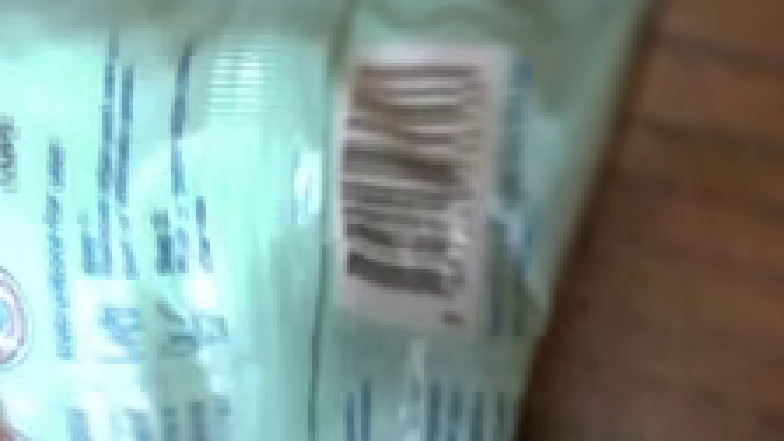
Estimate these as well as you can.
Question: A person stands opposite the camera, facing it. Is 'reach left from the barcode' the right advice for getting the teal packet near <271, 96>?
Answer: no

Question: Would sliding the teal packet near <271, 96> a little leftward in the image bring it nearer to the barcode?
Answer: no

